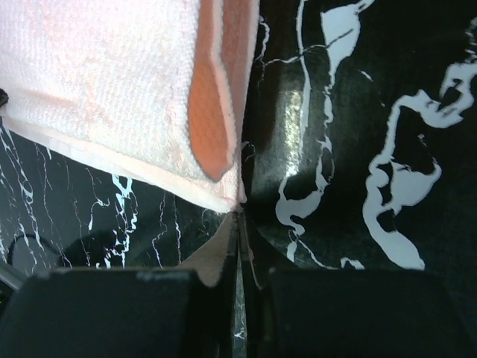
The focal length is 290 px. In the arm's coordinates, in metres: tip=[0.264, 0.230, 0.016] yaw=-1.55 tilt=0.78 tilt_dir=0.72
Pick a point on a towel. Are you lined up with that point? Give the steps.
Towel: at (130, 87)
Spot straight below the gripper: (243, 216)
Error right in the picture ≈ -0.044 m
Error up in the picture ≈ 0.065 m
Picture right, in the arm's axes = (cos(yaw), sin(yaw)) = (cos(-1.55), sin(-1.55)) = (0.021, -1.000)
Picture up, in the arm's axes = (-sin(yaw), cos(yaw)) = (1.000, 0.021)
Move = error right × picture right + error up × picture up = -0.044 × (0.021, -1.000) + 0.065 × (1.000, 0.021) = (0.064, 0.045) m
Goal = tip + move = (0.264, 0.230) + (0.064, 0.045) = (0.328, 0.275) m
Distance to move = √(0.064² + 0.045²) = 0.078 m
Lined up (within 0.02 m)? 0.078 ≥ 0.02, so no
